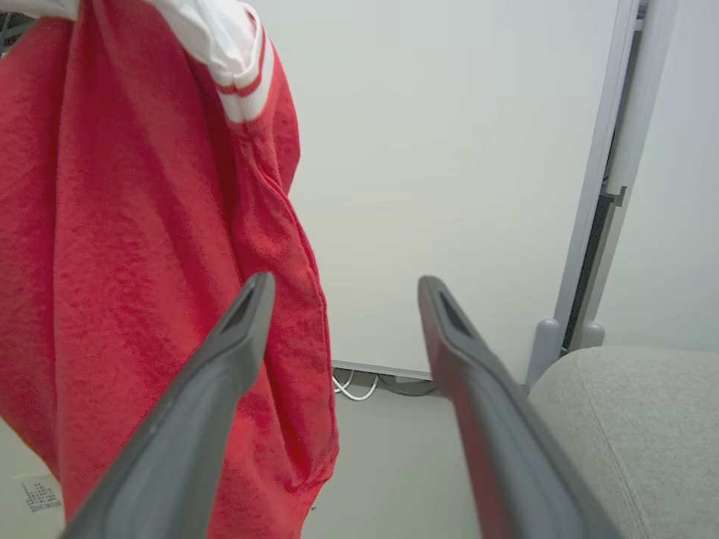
**am i right that the spot at (613, 82) is further from camera than the spot at (605, 398)
(yes/no)**
Yes

**In three-dimensional space, how far apart are the spot at (673, 100) and the spot at (16, 510)? [cm] A rough figure will do.**
127

**How far does the spot at (367, 260) lie from the point of view of this shot? [cm] A rough figure will do.**
75

